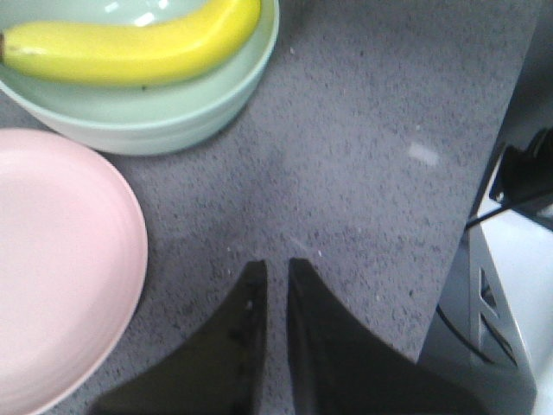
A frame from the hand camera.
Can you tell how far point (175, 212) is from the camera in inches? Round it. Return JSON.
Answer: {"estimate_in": 13}
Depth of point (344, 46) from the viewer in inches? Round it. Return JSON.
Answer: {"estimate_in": 16}
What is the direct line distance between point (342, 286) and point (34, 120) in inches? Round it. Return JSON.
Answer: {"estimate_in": 11}
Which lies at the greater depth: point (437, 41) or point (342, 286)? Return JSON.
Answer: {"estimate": "point (437, 41)"}
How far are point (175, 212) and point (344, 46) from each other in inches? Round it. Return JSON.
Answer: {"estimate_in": 9}
